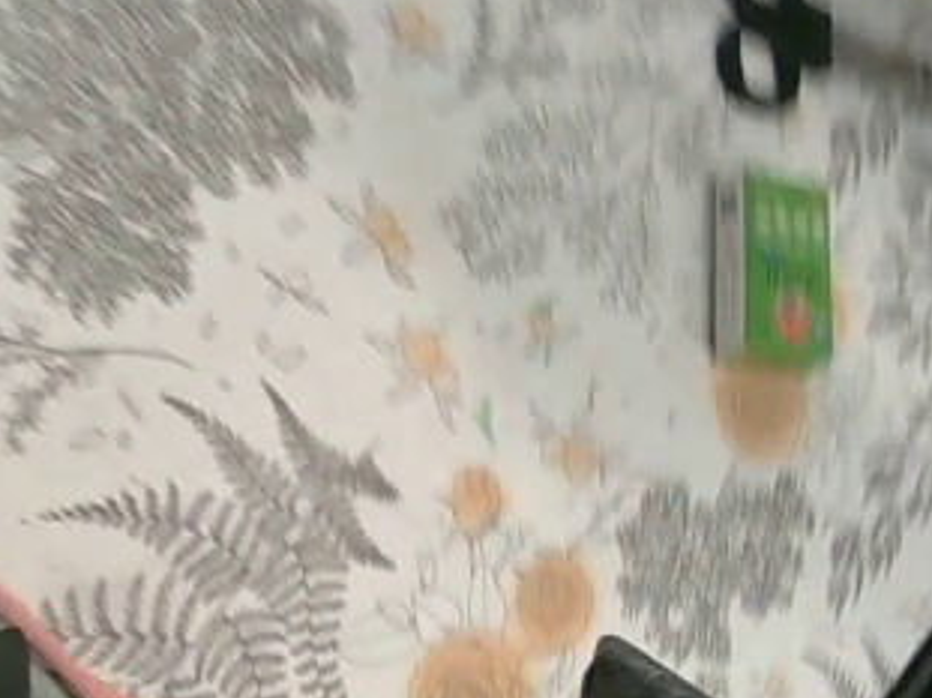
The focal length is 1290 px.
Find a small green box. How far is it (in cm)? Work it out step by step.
Pixel: (771, 211)
Edges: (771, 175), (771, 363)
Size in pixels = 363 - 175 = 188 px
Real size: about 6.1 cm
Depth = focal length * real size / size in pixels = 1290 * 6.1 / 188 = 41.9 cm
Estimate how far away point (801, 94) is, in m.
0.44
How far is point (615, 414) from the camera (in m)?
0.39
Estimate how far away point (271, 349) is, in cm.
34.0
